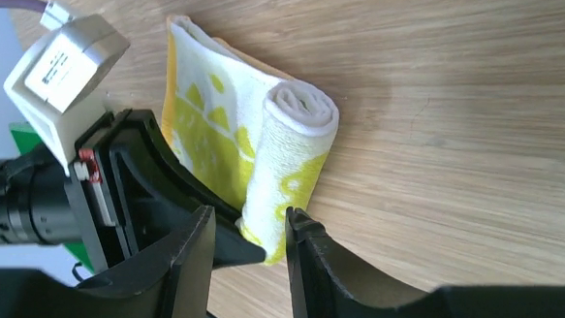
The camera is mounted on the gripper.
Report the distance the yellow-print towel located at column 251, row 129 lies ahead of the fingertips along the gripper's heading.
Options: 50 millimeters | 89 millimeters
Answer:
89 millimeters
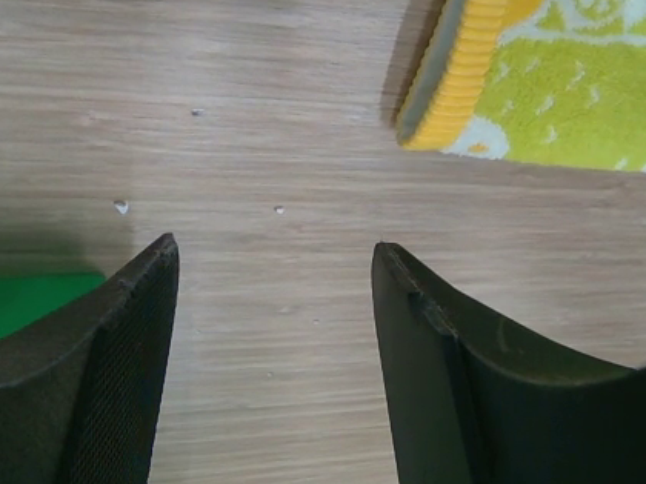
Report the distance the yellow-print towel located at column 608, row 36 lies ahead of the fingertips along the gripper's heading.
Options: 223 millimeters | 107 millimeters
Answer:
107 millimeters
